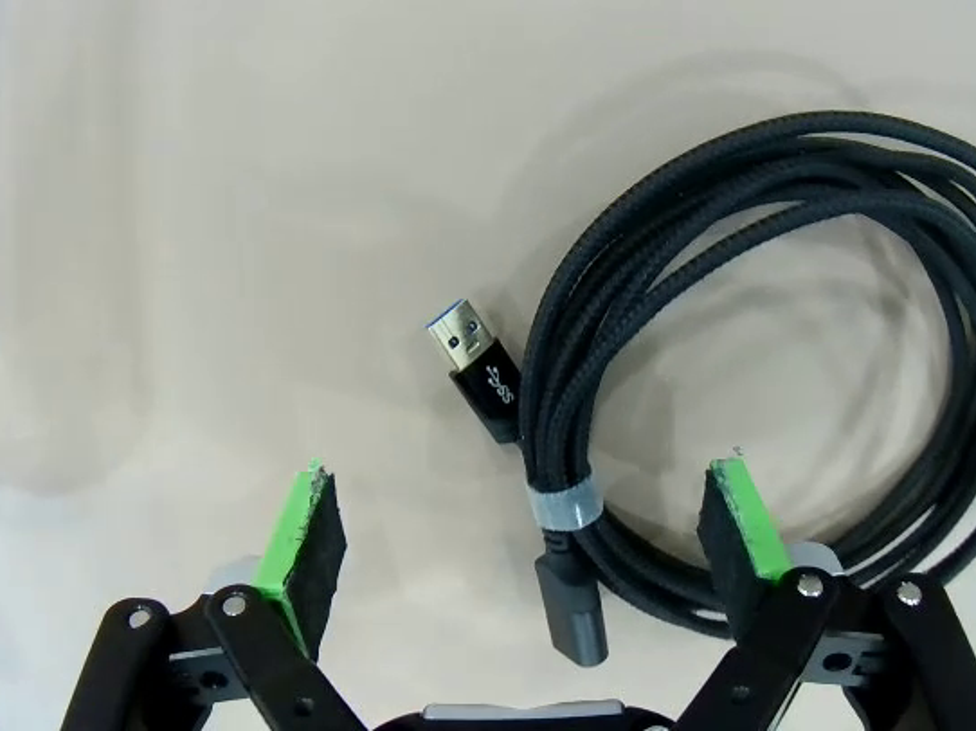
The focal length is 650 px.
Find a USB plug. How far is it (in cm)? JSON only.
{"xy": [485, 375], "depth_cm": 15.0}
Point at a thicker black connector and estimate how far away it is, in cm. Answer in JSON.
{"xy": [569, 591], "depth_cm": 14.9}
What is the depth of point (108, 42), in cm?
14.1
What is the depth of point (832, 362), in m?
0.151
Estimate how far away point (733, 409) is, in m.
0.156
